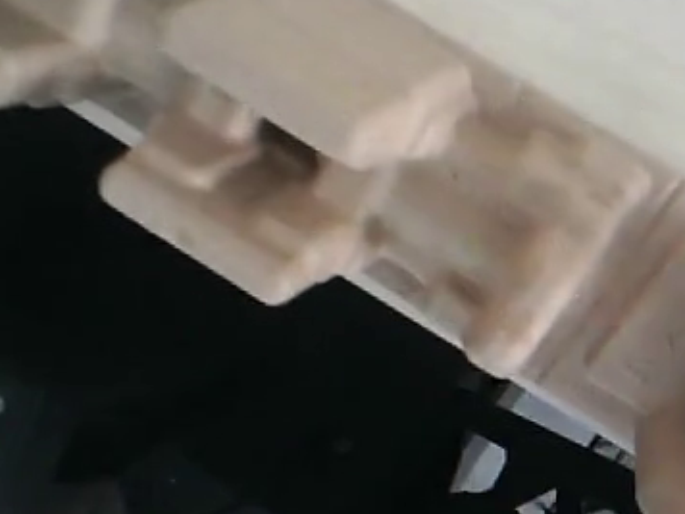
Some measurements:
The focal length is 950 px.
Input: Work out how much farther the point at (318,245) lies from the camera than the point at (97,507) does. Use cm.
Output: 10.9
Input: Which has the larger distance to the camera, the point at (666,307) or the point at (241,399)?
Output: point at (241,399)
Input: Judging from the image, how far is the point at (76,43) from the point at (241,399) (cm)?
Output: 20.0
